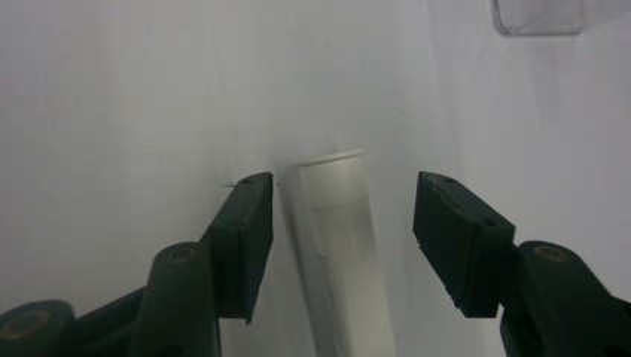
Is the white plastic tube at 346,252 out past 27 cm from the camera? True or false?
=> false
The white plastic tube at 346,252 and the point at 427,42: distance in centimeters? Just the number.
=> 10.5
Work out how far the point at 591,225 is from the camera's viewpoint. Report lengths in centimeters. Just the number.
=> 17.1
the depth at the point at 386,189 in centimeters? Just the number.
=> 14.3
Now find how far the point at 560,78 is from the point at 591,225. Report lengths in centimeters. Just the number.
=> 8.0
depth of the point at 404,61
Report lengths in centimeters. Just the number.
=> 14.7
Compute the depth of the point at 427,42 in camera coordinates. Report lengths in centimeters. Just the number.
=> 15.0
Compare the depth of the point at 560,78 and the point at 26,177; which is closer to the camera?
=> point at 26,177
